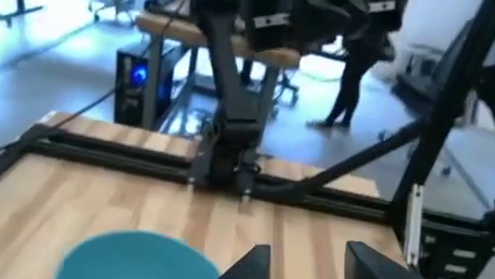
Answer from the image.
How far must the end effector travel sideways and vertically to aim directly at the turquoise-blue bowl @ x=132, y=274?
A. 14.3 centimeters right; 15.4 centimeters up
B. 14.3 centimeters left; 15.4 centimeters up
C. 14.3 centimeters right; 15.4 centimeters down
D. 14.3 centimeters left; 15.4 centimeters down
D.

How much more must the gripper move forward for its fingers to be level with the turquoise-blue bowl?
A. 24.2 centimeters
B. 15.7 centimeters
A.

